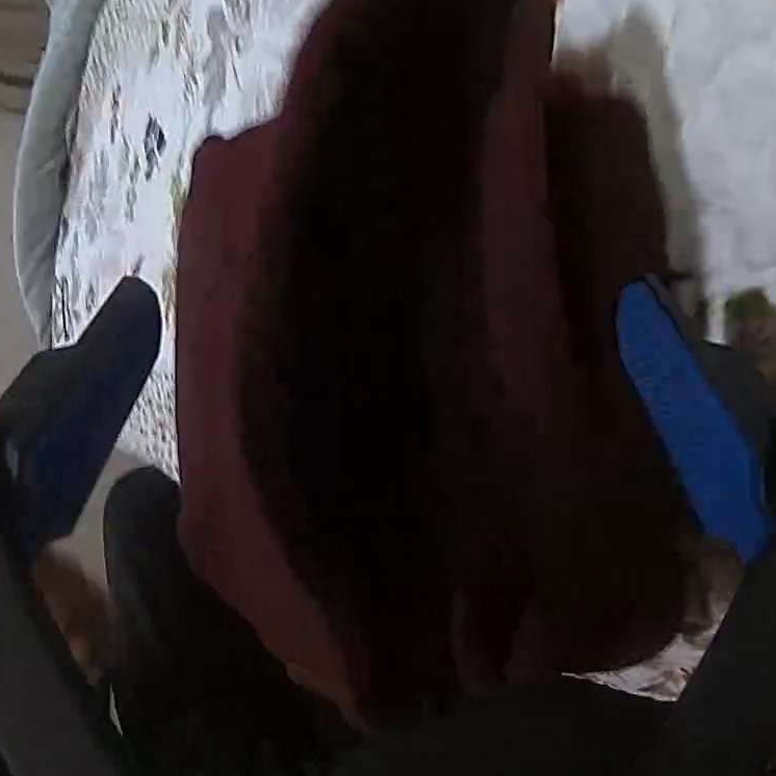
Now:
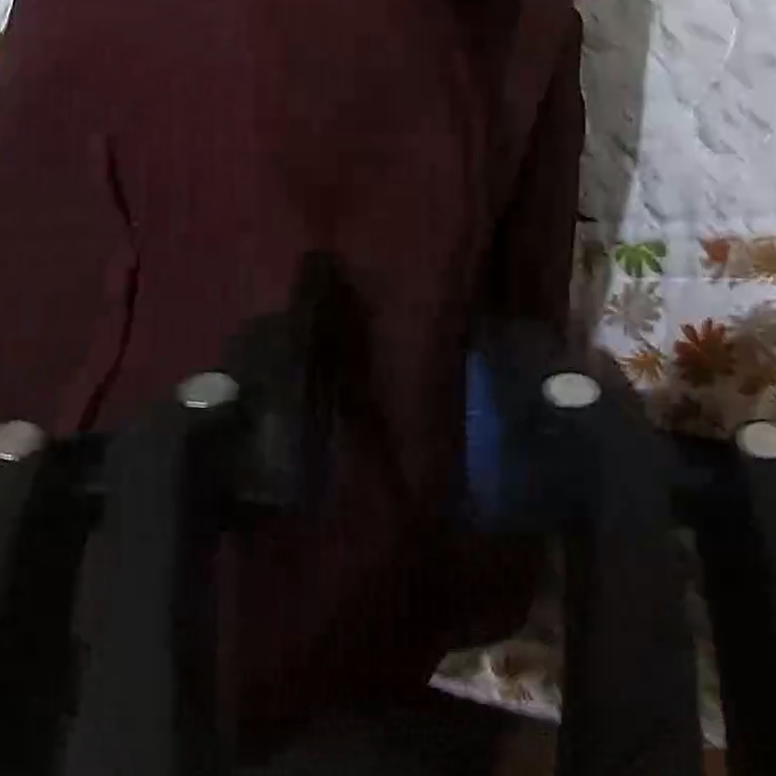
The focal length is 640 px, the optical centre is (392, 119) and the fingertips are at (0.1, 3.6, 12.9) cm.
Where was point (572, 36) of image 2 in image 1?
[632, 120]
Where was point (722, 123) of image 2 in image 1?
out of view
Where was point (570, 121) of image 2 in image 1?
[649, 192]
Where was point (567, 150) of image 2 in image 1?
[652, 218]
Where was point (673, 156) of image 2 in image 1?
[754, 209]
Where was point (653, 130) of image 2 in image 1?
[732, 188]
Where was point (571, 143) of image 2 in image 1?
[653, 211]
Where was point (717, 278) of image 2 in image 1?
out of view
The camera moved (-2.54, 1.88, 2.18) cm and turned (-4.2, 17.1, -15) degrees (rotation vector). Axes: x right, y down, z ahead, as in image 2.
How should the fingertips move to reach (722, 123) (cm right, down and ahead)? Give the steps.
Same point in image 1: out of view, so can't triangulate
Depth ≈ 12.3 cm
Right of the camera ≈ 7.0 cm
Down from the camera ≈ 0.1 cm
Offset = (right, down, depth) − fingertips = (7.0, 0.1, 12.3) − (0.1, 3.6, 12.9) = (6.9, -3.5, -0.6) cm
Between the fingers? no
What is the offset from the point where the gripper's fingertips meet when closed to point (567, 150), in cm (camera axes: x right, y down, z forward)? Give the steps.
Same point in image 1: (652, 218)
Lens distortion: too large to triangulate
Depth ≈ 13.0 cm
Right of the camera = (x − centre x) × depth ÷ focal length = (567 − 392) × 13.0 ÷ 640 = 3.6 cm
Down from the camera = (y − centre y) × depth ÷ focal length = (150 − 119) × 13.0 ÷ 640 = 0.6 cm
Offset = (right, down, depth) − fingertips = (3.6, 0.6, 13.0) − (0.1, 3.6, 12.9) = (3.5, -3.0, 0.1) cm
Between the fingers? no
